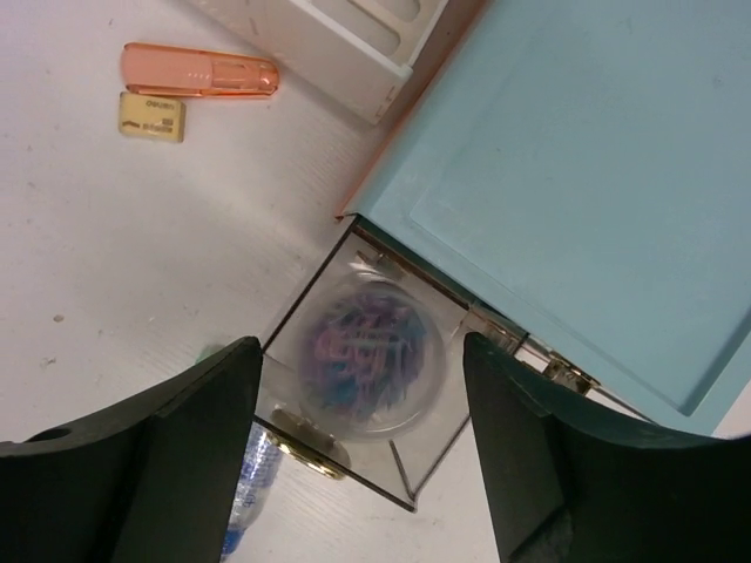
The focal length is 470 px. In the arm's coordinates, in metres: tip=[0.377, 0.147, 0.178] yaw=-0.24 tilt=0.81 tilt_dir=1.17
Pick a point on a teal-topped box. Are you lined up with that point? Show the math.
Teal-topped box: pixel (567, 175)
Spot straight below the gripper: (332, 298)
Offset right in the image ≈ 0.071 m
Offset up in the image ≈ 0.054 m
Image right, in the arm's axes = (cos(yaw), sin(yaw)) = (cos(-0.24), sin(-0.24)) = (0.971, -0.238)
Image up, in the arm's axes = (-sin(yaw), cos(yaw)) = (0.238, 0.971)
Move = offset right × image right + offset up × image up = 0.071 × (0.971, -0.238) + 0.054 × (0.238, 0.971) = (0.082, 0.036) m
Goal = tip + move = (0.377, 0.147) + (0.082, 0.036) = (0.459, 0.183) m
Length of the move = √(0.082² + 0.036²) = 0.090 m
Lined up (within 0.02 m)? 0.090 ≥ 0.02, so no
